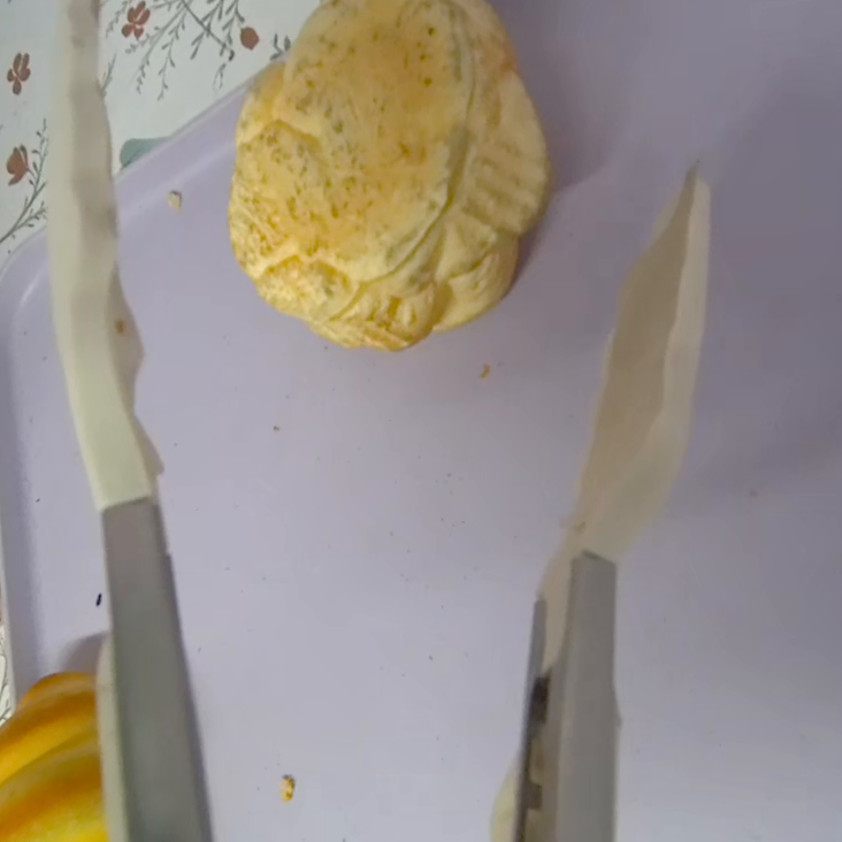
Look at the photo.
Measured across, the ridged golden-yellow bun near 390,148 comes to 3.1 in.
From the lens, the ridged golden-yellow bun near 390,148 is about 6.8 in away.
